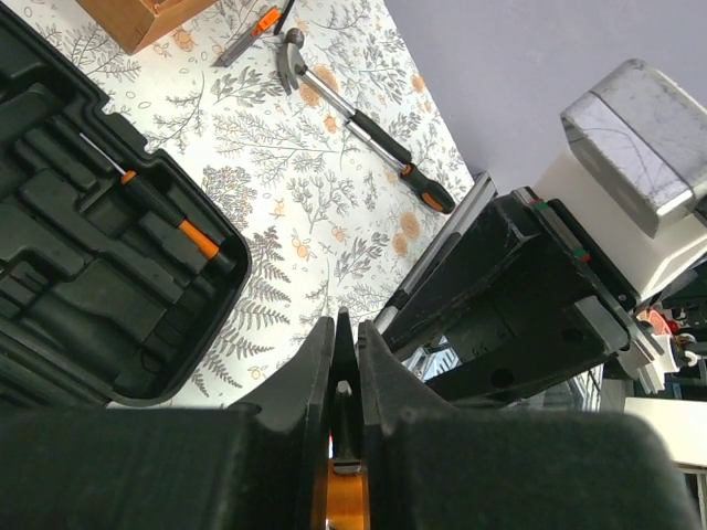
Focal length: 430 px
(1) I want to know how far the spot at [302, 202] is from the camera.
(A) 26.6 cm
(B) 16.7 cm
(C) 67.7 cm
(D) 42.5 cm
Solution: (D) 42.5 cm
(2) Can you tell if the spot at [554, 124] is closer to the camera than the spot at [272, 200]?
(A) Yes
(B) No
Solution: (B) No
(3) Which has the larger depth value, the spot at [244, 228] or the spot at [502, 343]?
(A) the spot at [244, 228]
(B) the spot at [502, 343]
Solution: (A) the spot at [244, 228]
(4) Can you tell how far the spot at [171, 82] is from the camera?
(A) 34.8 cm
(B) 18.1 cm
Solution: (A) 34.8 cm
(5) Distance between the spot at [244, 228] and the spot at [502, 343] please
(A) 25.9 cm
(B) 17.9 cm
(C) 37.4 cm
(D) 54.0 cm
Solution: (A) 25.9 cm
